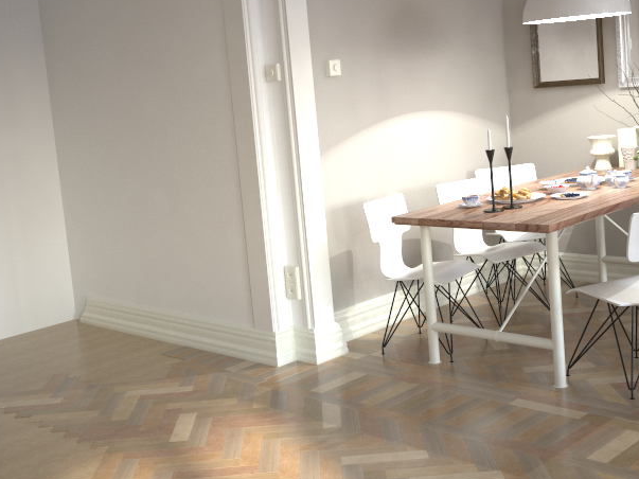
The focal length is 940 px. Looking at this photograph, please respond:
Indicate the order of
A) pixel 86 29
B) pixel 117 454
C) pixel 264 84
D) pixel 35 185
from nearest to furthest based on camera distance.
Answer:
1. pixel 117 454
2. pixel 264 84
3. pixel 86 29
4. pixel 35 185

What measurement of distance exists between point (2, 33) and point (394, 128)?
8.26 ft

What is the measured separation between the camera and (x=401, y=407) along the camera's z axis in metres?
4.10

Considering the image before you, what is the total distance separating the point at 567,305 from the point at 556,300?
1.47m

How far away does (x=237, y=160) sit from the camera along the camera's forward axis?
4.82m

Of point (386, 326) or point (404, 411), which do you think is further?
point (386, 326)

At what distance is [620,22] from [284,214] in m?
2.40

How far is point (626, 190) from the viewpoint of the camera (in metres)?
4.71

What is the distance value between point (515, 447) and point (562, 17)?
2.13 meters

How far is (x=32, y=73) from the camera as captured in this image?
5.92 meters

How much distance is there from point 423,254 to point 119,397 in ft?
5.33

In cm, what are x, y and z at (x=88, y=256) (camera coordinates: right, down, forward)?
(-149, 11, 602)

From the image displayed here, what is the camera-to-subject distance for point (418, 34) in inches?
218

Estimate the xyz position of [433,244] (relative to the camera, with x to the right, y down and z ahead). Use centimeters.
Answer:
(70, 3, 576)

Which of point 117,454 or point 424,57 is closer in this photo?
point 117,454

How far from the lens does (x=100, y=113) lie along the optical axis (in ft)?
18.5

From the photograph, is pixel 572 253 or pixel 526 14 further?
pixel 572 253

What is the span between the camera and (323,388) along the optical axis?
4.43 meters

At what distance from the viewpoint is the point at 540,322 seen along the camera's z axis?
5.22 metres

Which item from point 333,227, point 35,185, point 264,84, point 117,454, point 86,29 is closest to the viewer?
point 117,454

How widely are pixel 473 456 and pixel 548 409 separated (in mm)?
557

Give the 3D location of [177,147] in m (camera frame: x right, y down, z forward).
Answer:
(-0.79, -0.51, 5.15)

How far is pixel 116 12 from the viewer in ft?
17.5
